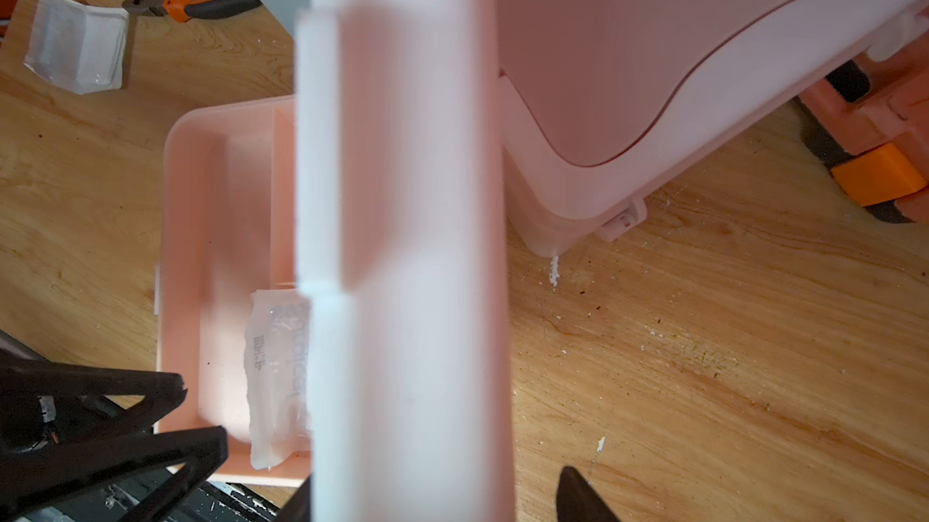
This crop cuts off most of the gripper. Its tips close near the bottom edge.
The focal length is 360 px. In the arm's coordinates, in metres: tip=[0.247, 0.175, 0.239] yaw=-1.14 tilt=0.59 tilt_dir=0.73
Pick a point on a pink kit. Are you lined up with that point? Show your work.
Pink kit: pixel (666, 51)
Spot straight below the gripper: (497, 373)
Error right in the image ≈ 0.086 m
Error up in the image ≈ 0.154 m
Image right, in the arm's axes = (cos(yaw), sin(yaw)) = (cos(-1.14), sin(-1.14)) = (0.418, -0.909)
Image up, in the arm's axes = (-sin(yaw), cos(yaw)) = (0.909, 0.418)
Move = error right × image right + error up × image up = 0.086 × (0.418, -0.909) + 0.154 × (0.909, 0.418) = (0.176, -0.014) m
New position = tip + move = (0.247, 0.175) + (0.176, -0.014) = (0.423, 0.161) m
Length of the move = √(0.176² + (-0.014)²) = 0.177 m
Lined up (within 0.02 m)? 0.177 ≥ 0.02, so no
